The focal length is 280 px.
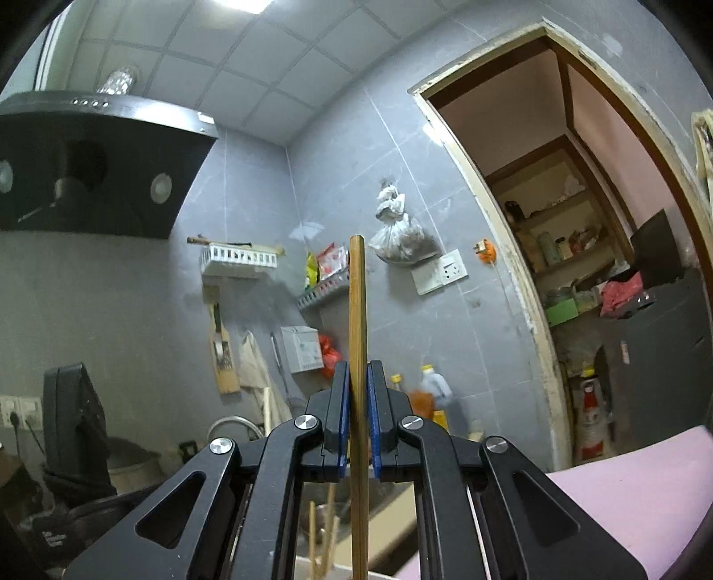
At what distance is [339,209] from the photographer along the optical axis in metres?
1.100

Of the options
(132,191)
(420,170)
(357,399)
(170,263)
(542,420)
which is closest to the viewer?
(357,399)

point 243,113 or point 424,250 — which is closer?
point 424,250

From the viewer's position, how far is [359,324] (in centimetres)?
12.5

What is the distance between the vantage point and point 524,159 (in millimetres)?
1601

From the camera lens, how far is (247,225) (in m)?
1.041

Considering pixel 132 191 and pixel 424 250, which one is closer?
pixel 132 191

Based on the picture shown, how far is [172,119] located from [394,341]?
915 mm

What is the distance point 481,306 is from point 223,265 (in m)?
0.792

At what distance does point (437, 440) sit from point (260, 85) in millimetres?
1463

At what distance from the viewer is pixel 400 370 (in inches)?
35.07

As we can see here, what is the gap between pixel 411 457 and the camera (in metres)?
0.069

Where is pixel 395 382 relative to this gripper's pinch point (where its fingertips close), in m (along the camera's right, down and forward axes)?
(0.138, 0.241, 0.737)

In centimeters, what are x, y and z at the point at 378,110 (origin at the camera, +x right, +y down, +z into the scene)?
(10.7, -80.4, 98.0)

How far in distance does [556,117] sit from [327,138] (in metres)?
1.742

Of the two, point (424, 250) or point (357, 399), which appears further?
point (424, 250)

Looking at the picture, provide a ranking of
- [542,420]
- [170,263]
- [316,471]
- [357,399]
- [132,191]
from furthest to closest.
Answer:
[170,263] > [542,420] > [132,191] > [357,399] > [316,471]

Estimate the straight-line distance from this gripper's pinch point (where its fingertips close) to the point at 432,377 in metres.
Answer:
0.685

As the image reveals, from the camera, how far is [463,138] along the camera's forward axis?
5.654ft

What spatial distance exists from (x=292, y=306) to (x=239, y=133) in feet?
3.240

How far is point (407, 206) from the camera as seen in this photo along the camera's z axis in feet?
2.919

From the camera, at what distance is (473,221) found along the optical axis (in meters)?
0.744

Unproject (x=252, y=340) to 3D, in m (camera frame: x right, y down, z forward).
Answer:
(-0.333, 0.140, 0.855)

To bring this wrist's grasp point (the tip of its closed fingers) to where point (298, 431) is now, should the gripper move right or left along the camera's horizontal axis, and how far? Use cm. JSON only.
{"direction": "left", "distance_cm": 1.8}

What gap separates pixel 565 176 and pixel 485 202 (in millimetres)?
1557

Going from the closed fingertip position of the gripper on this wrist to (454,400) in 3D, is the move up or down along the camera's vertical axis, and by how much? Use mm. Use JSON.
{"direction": "down", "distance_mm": 252}

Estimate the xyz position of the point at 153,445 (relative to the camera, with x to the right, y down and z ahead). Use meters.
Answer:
(-0.535, 0.394, 0.507)
